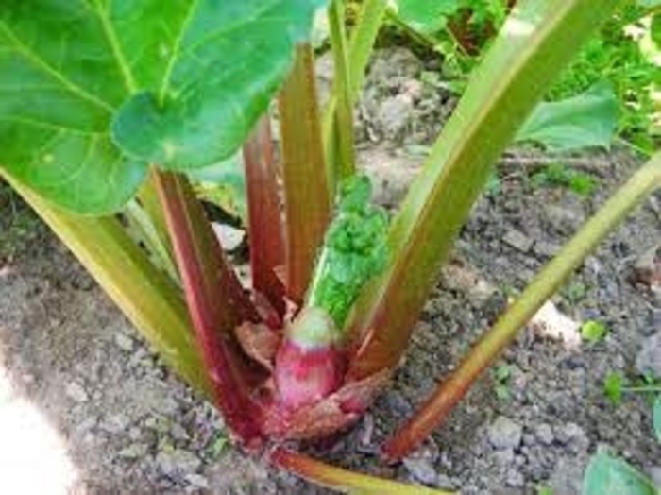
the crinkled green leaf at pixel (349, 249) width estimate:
0.04 m
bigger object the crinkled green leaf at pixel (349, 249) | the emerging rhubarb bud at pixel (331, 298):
the emerging rhubarb bud
